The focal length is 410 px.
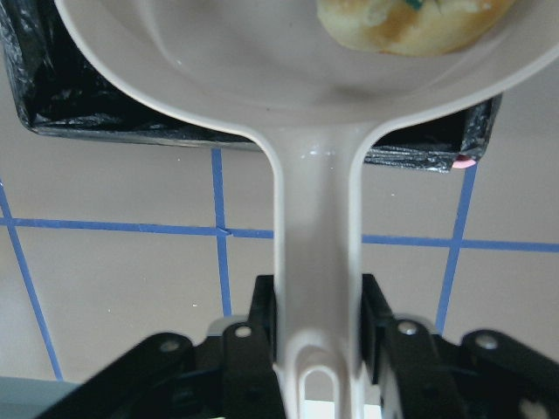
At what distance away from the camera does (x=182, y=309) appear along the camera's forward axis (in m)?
0.47

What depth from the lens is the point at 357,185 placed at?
138 millimetres

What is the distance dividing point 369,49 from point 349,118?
0.04m

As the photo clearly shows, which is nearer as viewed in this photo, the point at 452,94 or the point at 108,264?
the point at 452,94

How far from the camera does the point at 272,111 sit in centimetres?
16.9

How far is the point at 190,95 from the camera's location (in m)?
0.17

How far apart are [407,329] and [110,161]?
37.5 centimetres

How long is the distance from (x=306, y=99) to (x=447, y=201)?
270mm

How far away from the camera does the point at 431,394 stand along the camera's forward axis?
84 mm

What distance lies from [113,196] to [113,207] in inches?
0.47

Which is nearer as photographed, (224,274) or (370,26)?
(370,26)

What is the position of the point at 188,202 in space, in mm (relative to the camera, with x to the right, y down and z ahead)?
(-101, -6, 421)

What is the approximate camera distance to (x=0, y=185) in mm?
429

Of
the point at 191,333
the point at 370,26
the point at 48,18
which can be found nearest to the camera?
the point at 370,26

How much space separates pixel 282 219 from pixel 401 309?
35.5 cm

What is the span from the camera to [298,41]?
0.597 ft

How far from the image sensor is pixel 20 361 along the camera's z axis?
52.7cm

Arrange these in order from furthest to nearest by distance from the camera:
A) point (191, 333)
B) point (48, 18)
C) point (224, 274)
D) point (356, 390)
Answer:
point (191, 333)
point (224, 274)
point (48, 18)
point (356, 390)

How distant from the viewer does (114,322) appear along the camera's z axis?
49.0 centimetres

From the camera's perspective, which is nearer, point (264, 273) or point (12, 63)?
point (12, 63)

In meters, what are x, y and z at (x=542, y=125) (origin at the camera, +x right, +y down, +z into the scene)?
(0.229, -0.074, 0.364)

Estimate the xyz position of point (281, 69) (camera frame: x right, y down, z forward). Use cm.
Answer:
(-0.2, -6.2, 18.3)

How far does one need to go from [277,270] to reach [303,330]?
0.02 m
